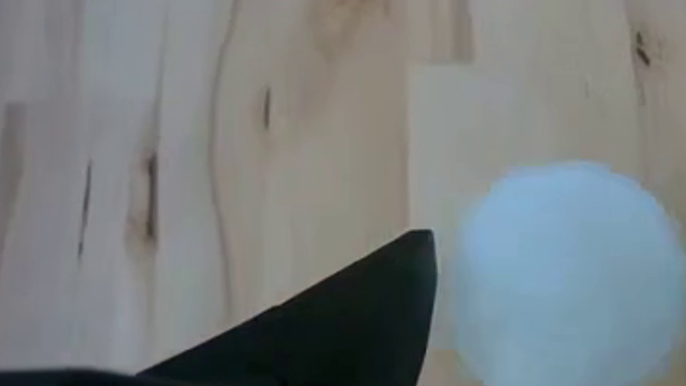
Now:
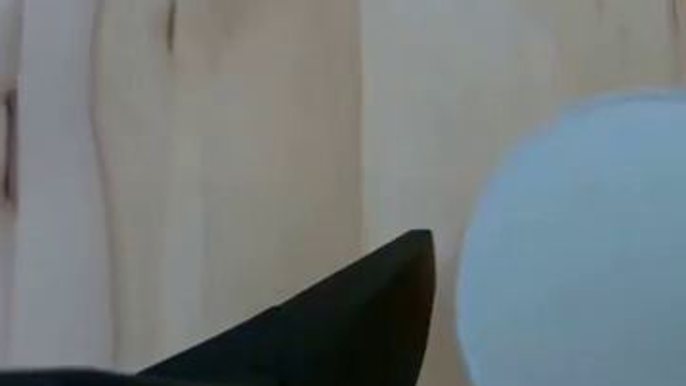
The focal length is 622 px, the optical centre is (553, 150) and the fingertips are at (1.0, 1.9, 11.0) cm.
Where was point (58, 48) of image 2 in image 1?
[185, 128]
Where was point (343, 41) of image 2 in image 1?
[394, 119]
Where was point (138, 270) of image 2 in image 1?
[244, 289]
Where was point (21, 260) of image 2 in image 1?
[160, 283]
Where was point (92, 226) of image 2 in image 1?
[211, 257]
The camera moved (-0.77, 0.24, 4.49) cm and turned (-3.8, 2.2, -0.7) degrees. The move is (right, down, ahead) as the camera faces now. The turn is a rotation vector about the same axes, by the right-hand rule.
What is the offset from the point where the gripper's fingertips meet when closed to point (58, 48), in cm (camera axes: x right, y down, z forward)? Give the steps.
In image 1: (185, 128)
Lens distortion: small
With the camera's turn undone = (185, 128) rotated by (3.8, -2.2, 0.7) degrees = (151, 81)
Disparity in x = 151 - 58 = 93 px
Pixels from centre = 151 - 553 = -402 px
Depth = (focal length × move right - pixels from centre × move ahead) / disparity = (622 × (-0.77) - (-402) × 4.49) / 93 = (-478.94 - (-1804.98)) / 93 = 1326.04 / 93 = 14.3 cm
Right of the camera ≈ -11.6 cm
Down from the camera ≈ -2.4 cm
From the fingertips = (right, down, depth) - fingertips = (-11.6, -2.4, 14.3) - (1.0, 1.9, 11.0) = (-12.6, -4.3, 3.3) cm
Between the fingers? no
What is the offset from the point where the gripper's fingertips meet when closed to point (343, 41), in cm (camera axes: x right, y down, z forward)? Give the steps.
In image 1: (394, 119)
Lens distortion: small
With the camera's turn undone = (394, 119) rotated by (3.8, -2.2, 0.7) degrees = (368, 75)
Disparity in y = 75 - 41 = 34 px
Pixels from centre = 75 - 150 = -75 px
Depth = (focal length × move down - pixels from centre × move ahead) / disparity = (622 × 0.24 - (-75) × 4.49) / 34 = (149.28 - (-336.75)) / 34 = 486.03 / 34 = 14.3 cm
Right of the camera = (x - centre x) × depth / focal length = (343 - 553) × 14.3 / 622 = -4.8 cm
Down from the camera = (y - centre y) × depth / focal length = (41 - 150) × 14.3 / 622 = -2.5 cm
From the fingertips = (right, down, depth) - fingertips = (-4.8, -2.5, 14.3) - (1.0, 1.9, 11.0) = (-5.8, -4.4, 3.3) cm
Between the fingers? no
